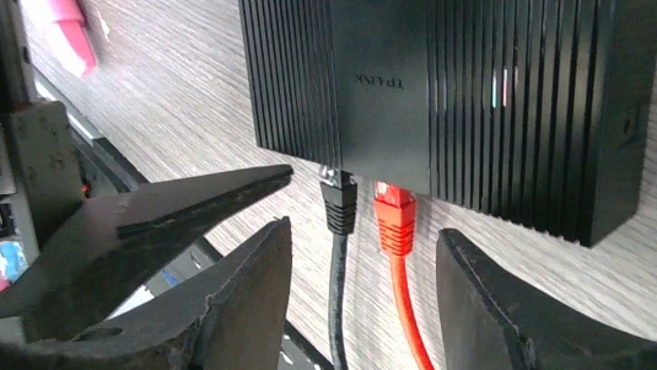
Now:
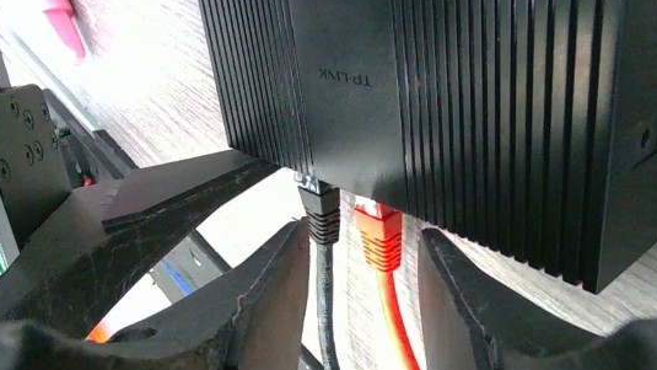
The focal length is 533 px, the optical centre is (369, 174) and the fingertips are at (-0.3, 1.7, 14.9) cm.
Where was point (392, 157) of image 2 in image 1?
[418, 146]
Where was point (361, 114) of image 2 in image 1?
[392, 112]
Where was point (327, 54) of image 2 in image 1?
[364, 62]
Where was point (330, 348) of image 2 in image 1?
[339, 336]
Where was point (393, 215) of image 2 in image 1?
[409, 204]
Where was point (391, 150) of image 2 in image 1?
[417, 140]
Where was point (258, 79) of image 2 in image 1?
[294, 83]
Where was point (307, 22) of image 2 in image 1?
[347, 35]
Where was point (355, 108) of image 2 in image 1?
[387, 107]
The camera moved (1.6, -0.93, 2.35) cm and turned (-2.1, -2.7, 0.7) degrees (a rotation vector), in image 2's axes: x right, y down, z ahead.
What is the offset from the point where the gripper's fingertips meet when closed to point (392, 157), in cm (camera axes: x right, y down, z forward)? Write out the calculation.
Same point in image 1: (418, 146)
Lens distortion: small
Without the rotation = (418, 146) rotated by (2.1, 2.7, -0.7) degrees = (443, 125)
Disparity in x = 443 - 392 = 51 px
Pixels from centre = 443 - 369 = 74 px
Depth = (focal length × move right - pixels from centre × move ahead) / disparity = (533 × 1.6 - 74 × 2.35) / 51 = (852.8 - 173.9) / 51 = 678.9 / 51 = 13.3 cm
Right of the camera = (x - centre x) × depth / focal length = (392 - 369) × 13.3 / 533 = 0.6 cm
Down from the camera = (y - centre y) × depth / focal length = (157 - 174) × 13.3 / 533 = -0.4 cm
Offset = (right, down, depth) - fingertips = (0.6, -0.4, 13.3) - (-0.3, 1.7, 14.9) = (0.9, -2.1, -1.6) cm
Would closing now pinch that exact spot? no
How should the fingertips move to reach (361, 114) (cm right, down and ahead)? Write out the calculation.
Same point in image 1: (392, 112)
Lens distortion: small
Without the rotation = (392, 112) rotated by (2.1, 2.7, -0.7) degrees = (417, 91)
Disparity in x = 417 - 361 = 56 px
Pixels from centre = 417 - 369 = 48 px
Depth = (focal length × move right - pixels from centre × move ahead) / disparity = (533 × 1.6 - 48 × 2.35) / 56 = (852.8 - 112.8) / 56 = 740 / 56 = 13.2 cm
Right of the camera = (x - centre x) × depth / focal length = (361 - 369) × 13.2 / 533 = -0.2 cm
Down from the camera = (y - centre y) × depth / focal length = (114 - 174) × 13.2 / 533 = -1.5 cm
Offset = (right, down, depth) - fingertips = (-0.2, -1.5, 13.2) - (-0.3, 1.7, 14.9) = (0.1, -3.2, -1.7) cm
Would closing now pinch that exact spot? no
